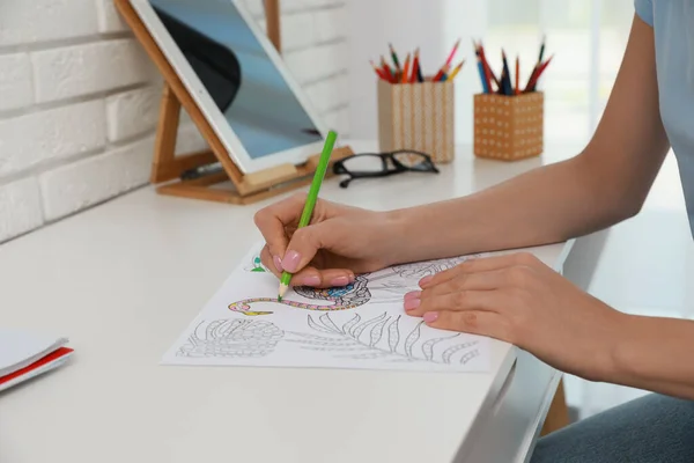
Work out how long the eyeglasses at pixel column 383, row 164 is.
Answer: The estimated length of the eyeglasses at pixel column 383, row 164 is 13 cm.
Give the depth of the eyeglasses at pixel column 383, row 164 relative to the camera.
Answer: The estimated depth of the eyeglasses at pixel column 383, row 164 from the camera is 170 cm.
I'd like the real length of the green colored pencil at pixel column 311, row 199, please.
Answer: The true length of the green colored pencil at pixel column 311, row 199, not its pixel size, is 17 cm.
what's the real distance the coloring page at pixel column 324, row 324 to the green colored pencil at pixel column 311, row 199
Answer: A straight line from the coloring page at pixel column 324, row 324 to the green colored pencil at pixel column 311, row 199 would be 16 cm long.
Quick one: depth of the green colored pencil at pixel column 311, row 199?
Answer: In camera coordinates, the green colored pencil at pixel column 311, row 199 has a depth of 126 cm.
